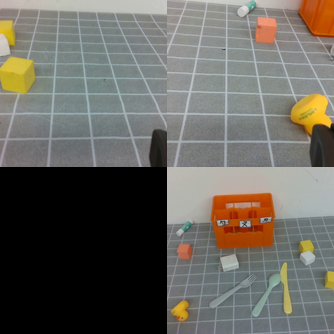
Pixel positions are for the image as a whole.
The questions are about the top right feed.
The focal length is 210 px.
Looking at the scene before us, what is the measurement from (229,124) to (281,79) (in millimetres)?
123

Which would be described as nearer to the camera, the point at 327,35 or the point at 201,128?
the point at 201,128

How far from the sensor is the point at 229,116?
26.5 centimetres

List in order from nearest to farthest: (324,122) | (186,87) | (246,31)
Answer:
(324,122) < (186,87) < (246,31)

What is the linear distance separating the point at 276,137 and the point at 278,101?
0.203ft

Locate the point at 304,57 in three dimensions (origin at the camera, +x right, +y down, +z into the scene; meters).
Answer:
(0.099, -0.047, 0.393)

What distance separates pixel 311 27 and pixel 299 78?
182 mm

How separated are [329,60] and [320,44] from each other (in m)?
0.061

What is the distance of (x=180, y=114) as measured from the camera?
0.258 metres

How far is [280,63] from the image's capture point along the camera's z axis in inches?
14.52

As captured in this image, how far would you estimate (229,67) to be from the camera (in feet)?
1.130

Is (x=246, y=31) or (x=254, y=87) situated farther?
(x=246, y=31)

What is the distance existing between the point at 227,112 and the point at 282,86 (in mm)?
101

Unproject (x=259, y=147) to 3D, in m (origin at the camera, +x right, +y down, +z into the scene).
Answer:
(0.010, 0.071, 0.236)

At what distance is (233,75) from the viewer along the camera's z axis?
0.329 metres

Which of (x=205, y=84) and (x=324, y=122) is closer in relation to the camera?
(x=324, y=122)

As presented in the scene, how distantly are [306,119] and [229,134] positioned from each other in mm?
90

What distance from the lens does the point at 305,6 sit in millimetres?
509

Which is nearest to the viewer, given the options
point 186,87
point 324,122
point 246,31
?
point 324,122

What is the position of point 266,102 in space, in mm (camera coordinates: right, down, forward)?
(23, 27, 291)

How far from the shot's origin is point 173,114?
0.842 ft

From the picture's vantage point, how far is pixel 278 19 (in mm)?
517

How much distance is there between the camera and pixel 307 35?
0.465 m
